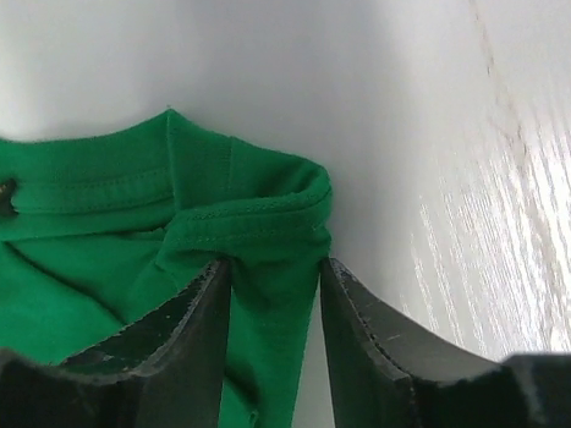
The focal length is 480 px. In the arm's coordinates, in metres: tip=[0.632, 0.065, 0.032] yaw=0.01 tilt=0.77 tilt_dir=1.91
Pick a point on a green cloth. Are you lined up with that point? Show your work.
Green cloth: pixel (124, 212)
Spot straight below the gripper: (273, 262)
Gap right in the image: about -0.058 m
Gap up in the image: about 0.013 m
Image right, in the arm's axes = (cos(yaw), sin(yaw)) = (cos(0.01), sin(0.01)) = (1.000, 0.010)
Image up, in the arm's axes = (-sin(yaw), cos(yaw)) = (-0.010, 1.000)
Move = gap right * image right + gap up * image up = -0.058 * (1.000, 0.010) + 0.013 * (-0.010, 1.000) = (-0.058, 0.012) m
Goal = tip + move = (0.632, 0.065) + (-0.058, 0.012) = (0.574, 0.077) m
Length of the move = sqrt((-0.058)^2 + 0.012^2) = 0.059 m
Lined up (within 0.02 m)? 0.059 >= 0.02, so no
